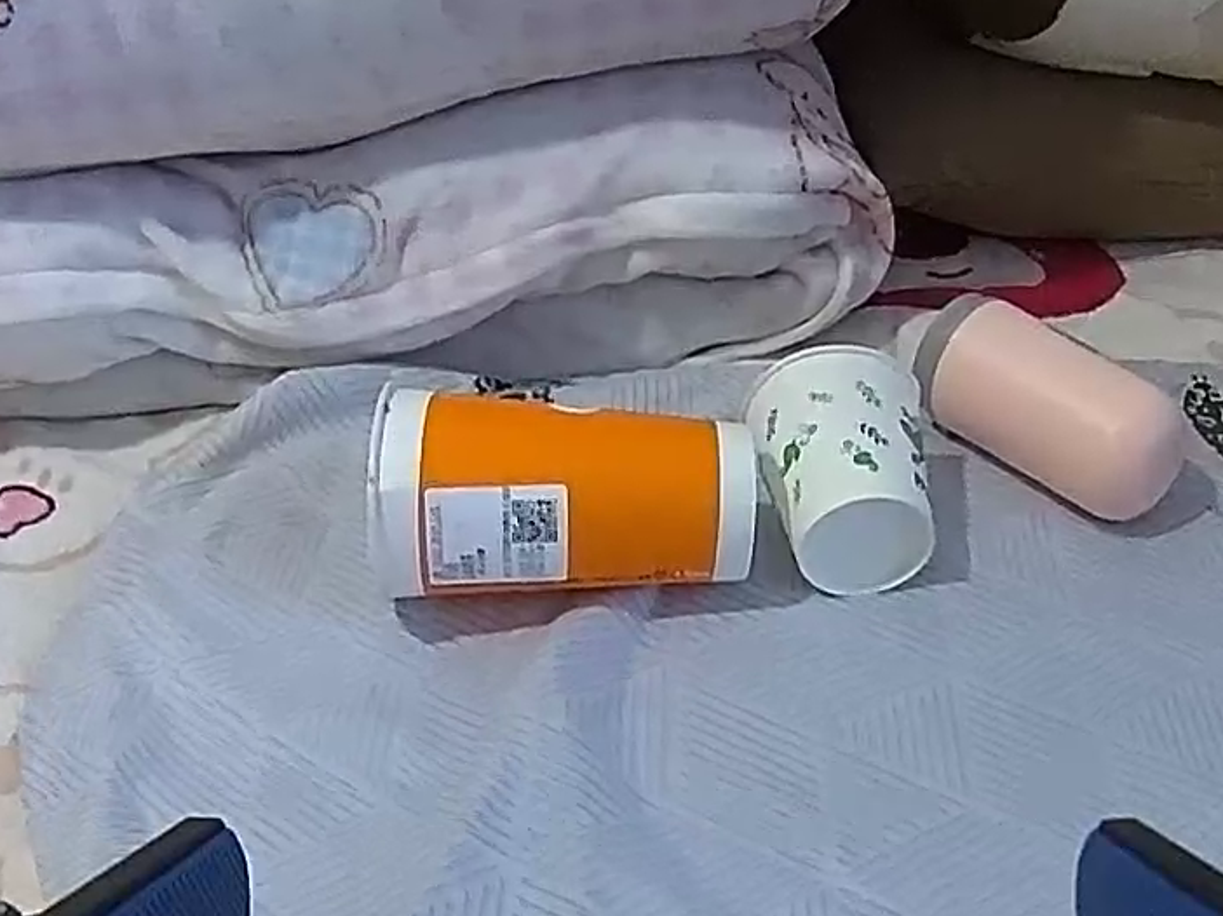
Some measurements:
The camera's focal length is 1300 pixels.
Query: Check whether the orange cup measures more than 0.05m from side to side.
1. No
2. Yes
Result: 2
Query: I want to know how far the orange cup at <492, 495> is from the light blue cloth at <628, 887>.
1. 0.217m
2. 0.143m
3. 0.062m
4. 0.094m
Result: 2
Query: What is the maximum extent of the orange cup?
1. 0.081m
2. 0.136m
Result: 2
